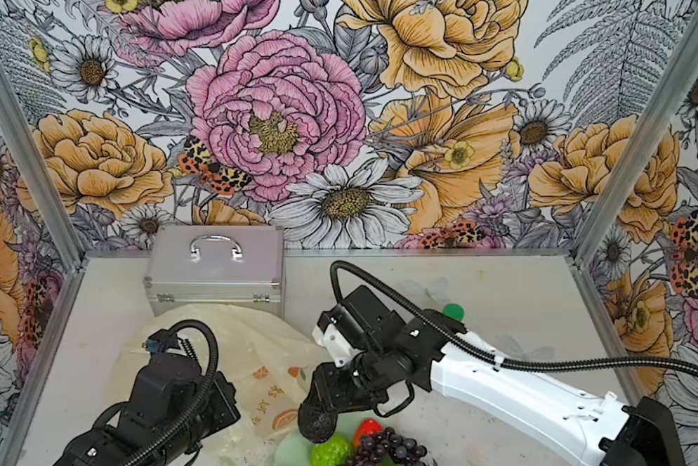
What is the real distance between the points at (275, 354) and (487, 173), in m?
0.610
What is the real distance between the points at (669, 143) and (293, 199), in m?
0.729
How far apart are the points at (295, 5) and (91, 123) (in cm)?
45.2
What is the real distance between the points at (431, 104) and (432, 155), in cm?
11.3
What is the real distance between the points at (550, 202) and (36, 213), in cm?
111.6
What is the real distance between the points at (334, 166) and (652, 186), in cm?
62.7
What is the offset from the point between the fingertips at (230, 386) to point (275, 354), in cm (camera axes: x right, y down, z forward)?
5.7, -3.3, 12.9
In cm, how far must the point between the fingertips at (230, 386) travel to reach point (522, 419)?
40.5
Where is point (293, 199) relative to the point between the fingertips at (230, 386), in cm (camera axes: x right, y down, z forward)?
8.0, -34.5, 40.1
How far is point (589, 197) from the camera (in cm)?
117.7
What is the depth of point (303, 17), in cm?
89.6
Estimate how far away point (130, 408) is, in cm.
55.4
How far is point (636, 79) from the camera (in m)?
0.977
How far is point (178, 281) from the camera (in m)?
0.996
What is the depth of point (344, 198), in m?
1.173
